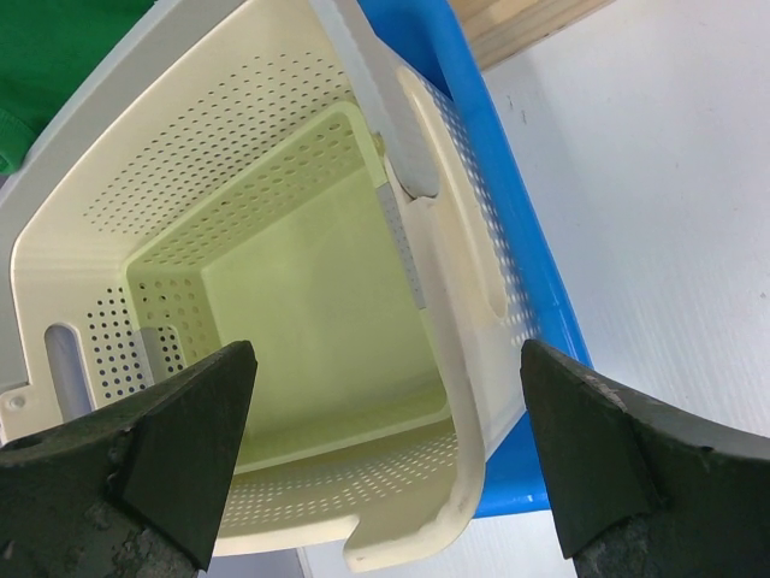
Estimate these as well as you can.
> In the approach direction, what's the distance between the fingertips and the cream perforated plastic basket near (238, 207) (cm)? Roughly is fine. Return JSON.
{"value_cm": 23}
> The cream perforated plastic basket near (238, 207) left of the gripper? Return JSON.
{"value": true}
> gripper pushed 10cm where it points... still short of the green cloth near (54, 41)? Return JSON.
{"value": true}
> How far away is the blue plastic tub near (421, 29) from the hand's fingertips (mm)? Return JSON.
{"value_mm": 205}
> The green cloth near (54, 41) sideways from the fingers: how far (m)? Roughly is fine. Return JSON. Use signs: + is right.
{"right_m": -0.20}
